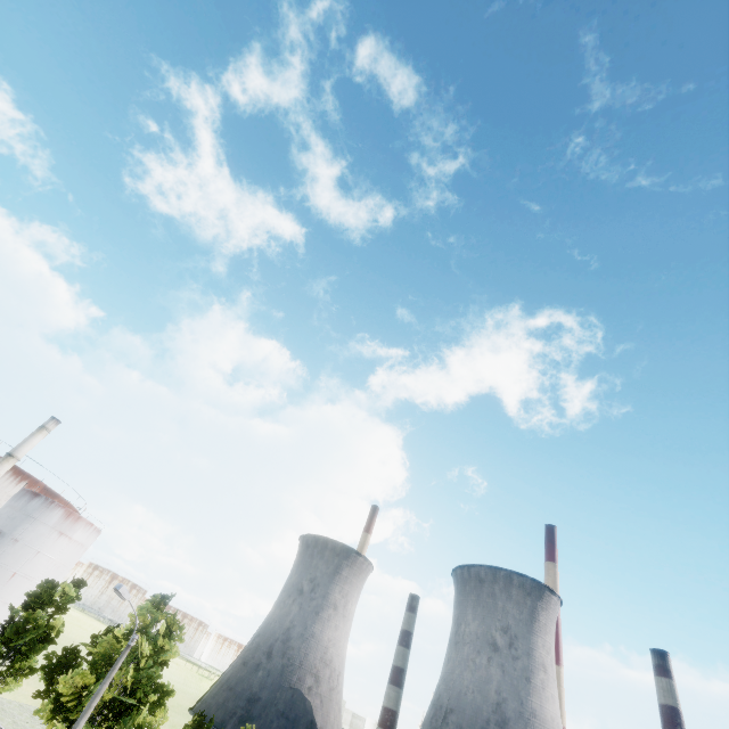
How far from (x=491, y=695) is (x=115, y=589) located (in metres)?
78.8

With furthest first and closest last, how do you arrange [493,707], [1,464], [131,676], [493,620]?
[493,620], [493,707], [1,464], [131,676]

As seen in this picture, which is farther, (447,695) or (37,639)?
(447,695)

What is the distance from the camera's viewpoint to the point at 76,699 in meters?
17.1

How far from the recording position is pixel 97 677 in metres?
18.9

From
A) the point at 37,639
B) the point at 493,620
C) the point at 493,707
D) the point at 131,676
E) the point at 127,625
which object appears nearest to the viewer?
the point at 131,676

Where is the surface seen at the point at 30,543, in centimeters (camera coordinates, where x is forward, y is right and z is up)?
(4884, -4480, -2404)

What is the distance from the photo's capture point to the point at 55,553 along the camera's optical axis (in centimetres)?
5059

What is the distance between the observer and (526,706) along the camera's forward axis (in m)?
65.4

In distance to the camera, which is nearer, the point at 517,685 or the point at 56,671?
the point at 56,671

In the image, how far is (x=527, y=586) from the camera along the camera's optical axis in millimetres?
79062

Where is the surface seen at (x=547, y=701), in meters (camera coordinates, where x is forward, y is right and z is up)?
(67.62, 33.92, -62.45)

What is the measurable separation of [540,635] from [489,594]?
1143cm

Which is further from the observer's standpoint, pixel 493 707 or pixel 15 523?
pixel 493 707

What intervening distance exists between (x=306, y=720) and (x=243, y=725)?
43.3 feet

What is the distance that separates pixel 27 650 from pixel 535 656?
82631 mm

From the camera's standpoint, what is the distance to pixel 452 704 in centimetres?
6825

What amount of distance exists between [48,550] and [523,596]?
281 feet

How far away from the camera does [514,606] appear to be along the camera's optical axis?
76.9m

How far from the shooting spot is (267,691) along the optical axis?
79.6 m

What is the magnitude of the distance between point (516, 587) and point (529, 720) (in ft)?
69.1

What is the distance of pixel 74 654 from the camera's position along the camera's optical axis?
23391 millimetres

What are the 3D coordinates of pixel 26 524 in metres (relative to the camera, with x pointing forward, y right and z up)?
(49.59, -45.95, -21.77)
